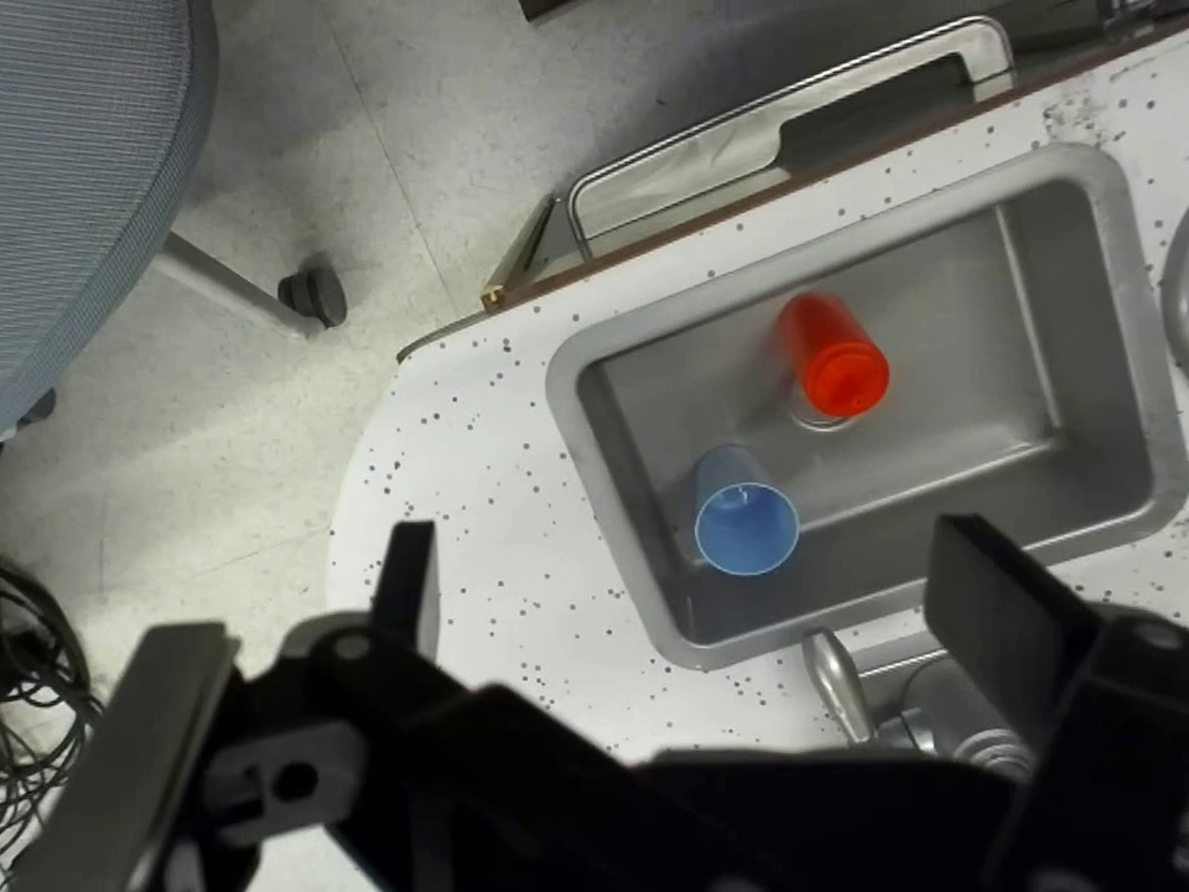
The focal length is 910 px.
What does the light-blue cup at (743, 528) measure across? A rough figure will do. Answer: roughly 50 mm
depth from camera for the light-blue cup at (743, 528)
A rough figure will do. Answer: roughly 452 mm
